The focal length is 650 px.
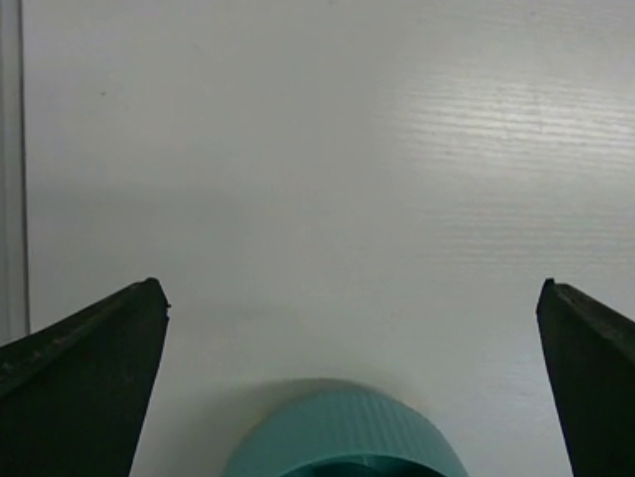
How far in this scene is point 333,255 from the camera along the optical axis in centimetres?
37.5

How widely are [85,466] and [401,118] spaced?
283mm

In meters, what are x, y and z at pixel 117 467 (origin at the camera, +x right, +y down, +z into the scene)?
(-0.038, 0.044, 0.129)

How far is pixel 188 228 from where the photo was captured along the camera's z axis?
36.8 centimetres

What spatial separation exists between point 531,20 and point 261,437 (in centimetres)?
27.2

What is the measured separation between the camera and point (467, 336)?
0.387m

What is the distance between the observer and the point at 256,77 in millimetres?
356

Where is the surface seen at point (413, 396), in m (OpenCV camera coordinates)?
(0.058, 0.095, 0.392)

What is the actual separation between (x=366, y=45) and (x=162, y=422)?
0.244 meters

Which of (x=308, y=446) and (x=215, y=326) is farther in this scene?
(x=215, y=326)

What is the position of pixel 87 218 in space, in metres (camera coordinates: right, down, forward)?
(-0.124, -0.011, 0.365)

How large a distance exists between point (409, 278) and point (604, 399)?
27.4 centimetres

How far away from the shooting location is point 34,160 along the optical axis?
358 mm

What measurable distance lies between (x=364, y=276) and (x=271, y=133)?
97 mm

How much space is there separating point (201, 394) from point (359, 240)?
0.418 ft

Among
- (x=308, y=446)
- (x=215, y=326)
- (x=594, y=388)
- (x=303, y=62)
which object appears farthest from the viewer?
(x=215, y=326)

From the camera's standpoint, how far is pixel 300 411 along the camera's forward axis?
34.9 centimetres

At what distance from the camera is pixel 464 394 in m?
0.394

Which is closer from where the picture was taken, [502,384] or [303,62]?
[303,62]

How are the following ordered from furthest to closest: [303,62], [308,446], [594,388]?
[303,62], [308,446], [594,388]

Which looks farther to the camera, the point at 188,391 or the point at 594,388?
the point at 188,391

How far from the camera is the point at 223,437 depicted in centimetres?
39.1

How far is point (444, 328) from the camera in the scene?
386mm
